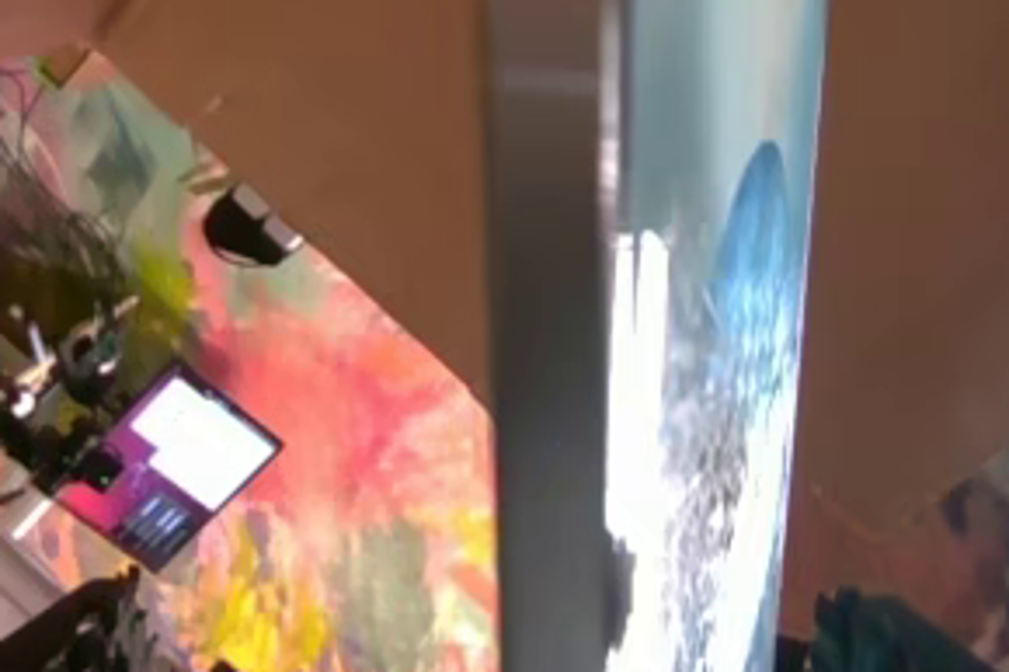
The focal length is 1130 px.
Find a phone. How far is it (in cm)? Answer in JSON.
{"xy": [193, 447], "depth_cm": 249.7}
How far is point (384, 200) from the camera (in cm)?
95.6
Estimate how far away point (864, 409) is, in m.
0.930
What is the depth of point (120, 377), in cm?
245.0
